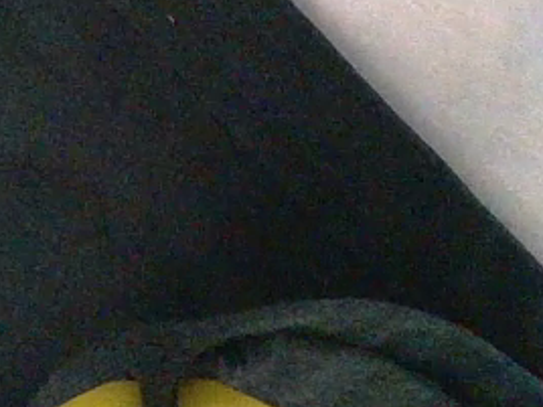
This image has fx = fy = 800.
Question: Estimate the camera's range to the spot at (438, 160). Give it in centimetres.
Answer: 12.9 cm

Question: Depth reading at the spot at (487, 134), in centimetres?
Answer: 12.7 cm

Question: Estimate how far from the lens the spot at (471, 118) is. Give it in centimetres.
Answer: 12.6 cm

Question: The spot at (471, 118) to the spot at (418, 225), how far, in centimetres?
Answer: 1.9 cm

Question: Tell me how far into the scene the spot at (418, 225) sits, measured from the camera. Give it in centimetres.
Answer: 13.3 cm

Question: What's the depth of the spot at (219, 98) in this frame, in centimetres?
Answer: 13.4 cm

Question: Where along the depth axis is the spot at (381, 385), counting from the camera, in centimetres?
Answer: 12.8 cm

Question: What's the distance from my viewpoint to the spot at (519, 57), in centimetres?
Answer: 12.0 cm

